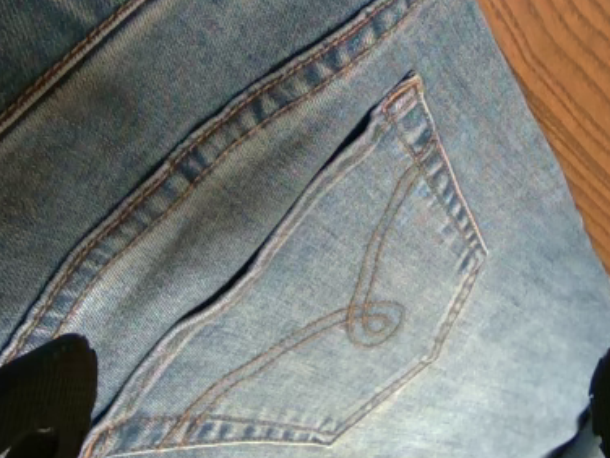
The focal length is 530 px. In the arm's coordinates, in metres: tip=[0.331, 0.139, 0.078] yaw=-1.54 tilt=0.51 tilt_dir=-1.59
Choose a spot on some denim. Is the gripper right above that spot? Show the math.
Denim: pixel (189, 151)
Spot straight below the gripper: (204, 172)
Offset right in the picture ≈ -0.004 m
Offset up in the picture ≈ 0.007 m
Picture right, in the arm's axes = (cos(yaw), sin(yaw)) = (cos(-1.54), sin(-1.54)) = (0.031, -1.000)
Picture up, in the arm's axes = (-sin(yaw), cos(yaw)) = (1.000, 0.031)
Move = offset right × picture right + offset up × picture up = -0.004 × (0.031, -1.000) + 0.007 × (1.000, 0.031) = (0.007, 0.004) m
New position = tip + move = (0.331, 0.139) + (0.007, 0.004) = (0.338, 0.143) m
Length of the move = √(0.007² + 0.004²) = 0.008 m
Lined up (within 0.02 m)? 0.008 < 0.02, so yes
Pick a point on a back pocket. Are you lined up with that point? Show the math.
Back pocket: pixel (274, 369)
Spot straight below the gripper: (204, 172)
Offset right in the picture ≈ 0.016 m
Offset up in the picture ≈ -0.092 m
Picture right, in the arm's axes = (cos(yaw), sin(yaw)) = (cos(-1.54), sin(-1.54)) = (0.031, -1.000)
Picture up, in the arm's axes = (-sin(yaw), cos(yaw)) = (1.000, 0.031)
Move = offset right × picture right + offset up × picture up = 0.016 × (0.031, -1.000) + (-0.092) × (1.000, 0.031) = (-0.092, -0.019) m
New position = tip + move = (0.331, 0.139) + (-0.092, -0.019) = (0.239, 0.120) m
Length of the move = √((-0.092)² + (-0.019)²) = 0.094 m
Lined up (within 0.02 m)? 0.094 ≥ 0.02, so no
